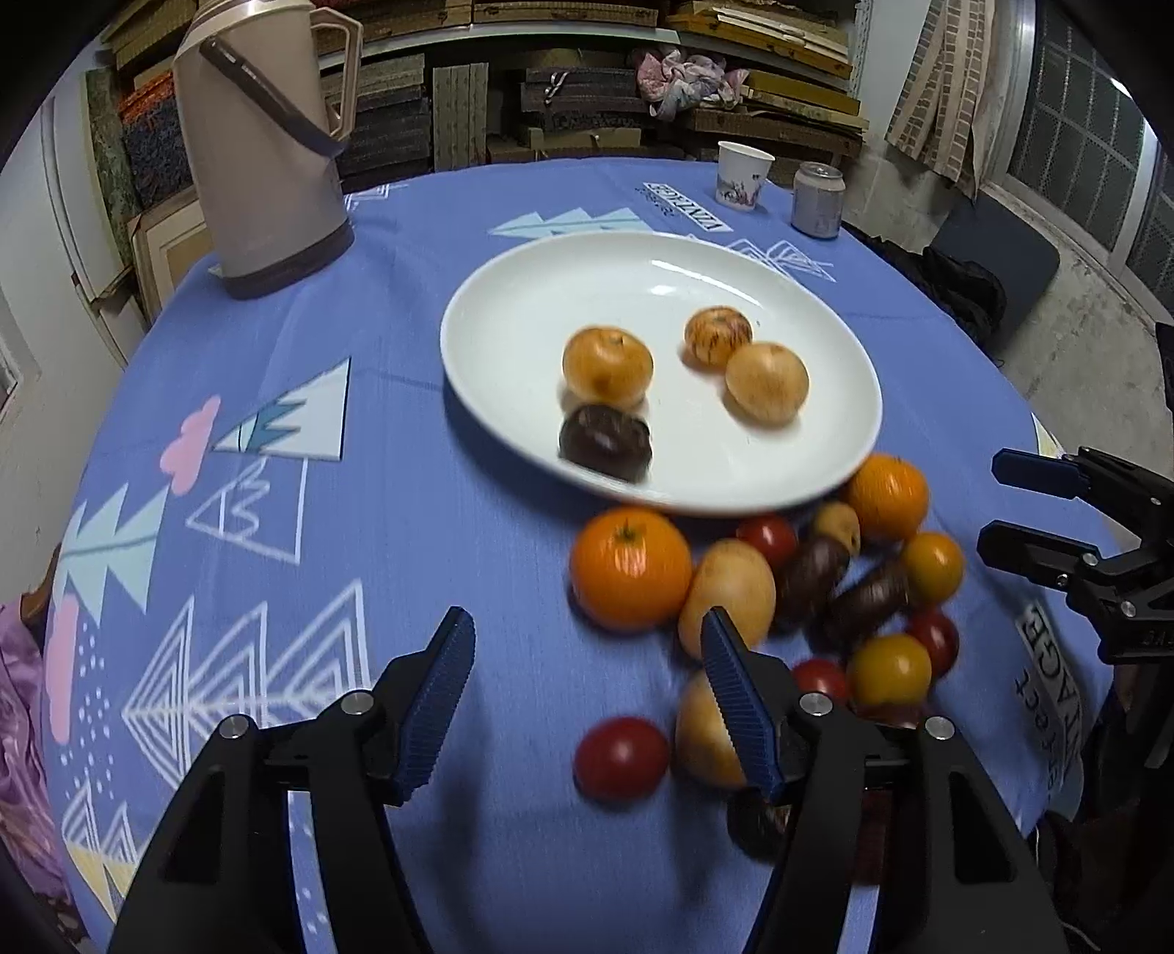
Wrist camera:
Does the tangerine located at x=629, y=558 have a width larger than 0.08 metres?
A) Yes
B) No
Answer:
B
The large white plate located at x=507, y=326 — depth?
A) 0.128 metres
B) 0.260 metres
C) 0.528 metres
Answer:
B
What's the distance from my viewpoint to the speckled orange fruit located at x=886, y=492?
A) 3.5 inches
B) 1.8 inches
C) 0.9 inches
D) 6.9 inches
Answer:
D
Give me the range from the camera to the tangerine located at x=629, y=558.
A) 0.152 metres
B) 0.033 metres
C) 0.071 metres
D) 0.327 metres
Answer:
A
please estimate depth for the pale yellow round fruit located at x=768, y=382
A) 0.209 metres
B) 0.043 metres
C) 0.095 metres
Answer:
A
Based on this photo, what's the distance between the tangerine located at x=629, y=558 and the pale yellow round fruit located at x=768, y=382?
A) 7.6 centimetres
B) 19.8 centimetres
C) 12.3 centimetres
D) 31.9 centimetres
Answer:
C
